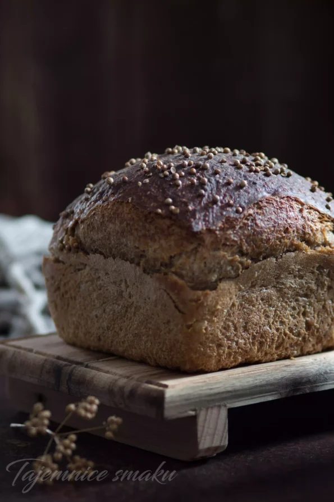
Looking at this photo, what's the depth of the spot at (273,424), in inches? Roughly 26.0 inches from the viewpoint.
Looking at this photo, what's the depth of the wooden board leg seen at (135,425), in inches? Roughly 24.8 inches from the viewpoint.
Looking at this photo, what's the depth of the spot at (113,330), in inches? Roughly 26.7 inches from the viewpoint.
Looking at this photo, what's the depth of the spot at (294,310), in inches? Roughly 26.4 inches from the viewpoint.
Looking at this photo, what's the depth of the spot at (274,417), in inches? Roughly 26.5 inches from the viewpoint.
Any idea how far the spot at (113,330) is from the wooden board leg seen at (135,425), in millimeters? Around 76 millimeters, point to point.
